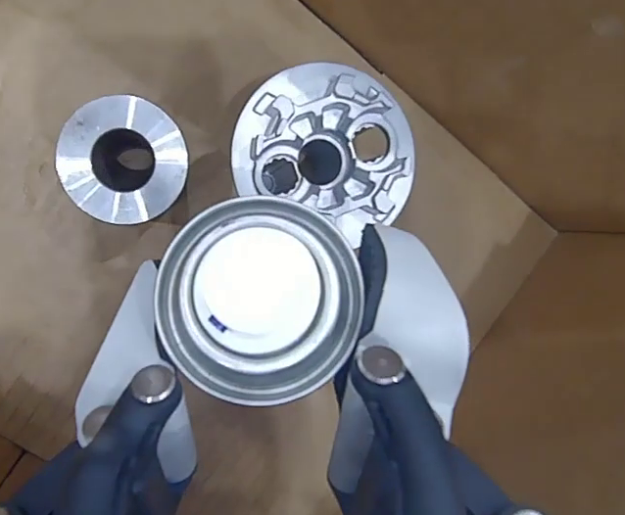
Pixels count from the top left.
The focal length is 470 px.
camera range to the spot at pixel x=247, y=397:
3.9 inches
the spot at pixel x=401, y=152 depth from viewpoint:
7.1 inches
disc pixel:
x=276, y=126
